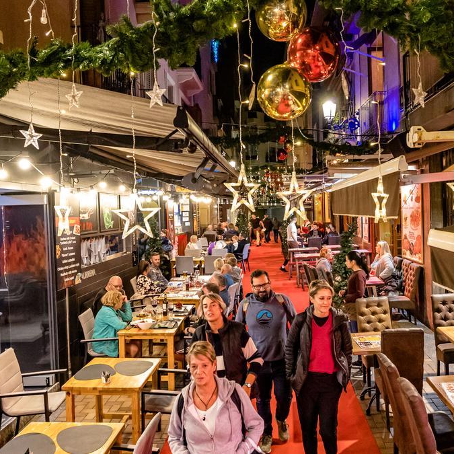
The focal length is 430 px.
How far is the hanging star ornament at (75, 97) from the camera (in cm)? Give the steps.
Opposite edges: (74, 83), (74, 107)
Actual span: about 17.6 cm
Span in the image = 107 - 83 = 24 px
Distance = focal length * actual span / span in the image = 430 * 17.6 / 24 = 315.3 cm
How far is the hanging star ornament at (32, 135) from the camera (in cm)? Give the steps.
Opposite edges: (31, 123), (31, 146)
Actual span: about 19.2 cm
Span in the image = 146 - 123 = 23 px
Distance = focal length * actual span / span in the image = 430 * 19.2 / 23 = 359.0 cm
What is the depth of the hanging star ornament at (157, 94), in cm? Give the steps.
Opposite edges: (155, 80), (155, 105)
Actual span: about 17.4 cm
Span in the image = 105 - 80 = 25 px
Distance = focal length * actual span / span in the image = 430 * 17.4 / 25 = 299.3 cm
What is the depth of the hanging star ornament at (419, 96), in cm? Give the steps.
Opposite edges: (420, 82), (423, 107)
Actual span: about 18.4 cm
Span in the image = sqrt((423 - 420)^2 + (107 - 82)^2) = 25 px
Distance = focal length * actual span / span in the image = 430 * 18.4 / 25 = 316.5 cm
